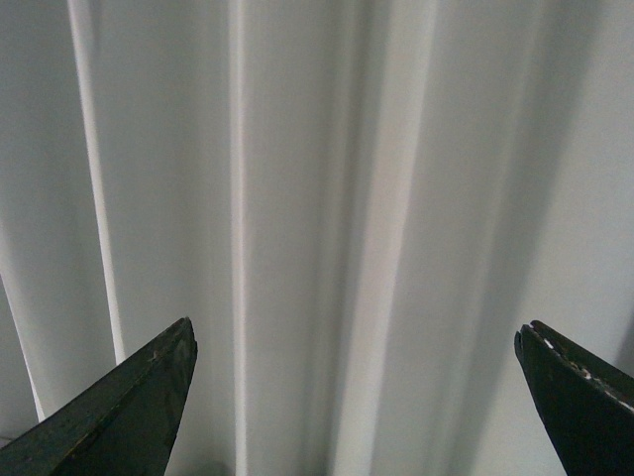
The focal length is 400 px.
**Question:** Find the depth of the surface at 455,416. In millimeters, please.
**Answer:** 460 millimeters from the camera.

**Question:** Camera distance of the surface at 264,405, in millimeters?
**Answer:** That's 479 millimeters.

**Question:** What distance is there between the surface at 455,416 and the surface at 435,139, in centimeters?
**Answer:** Somewhere around 32.1 centimeters.

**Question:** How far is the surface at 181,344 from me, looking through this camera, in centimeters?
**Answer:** The surface at 181,344 sits about 9.1 centimeters away.

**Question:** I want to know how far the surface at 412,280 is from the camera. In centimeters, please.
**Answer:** Approximately 39.4 centimeters.

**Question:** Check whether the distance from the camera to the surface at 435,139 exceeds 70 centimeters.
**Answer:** No.

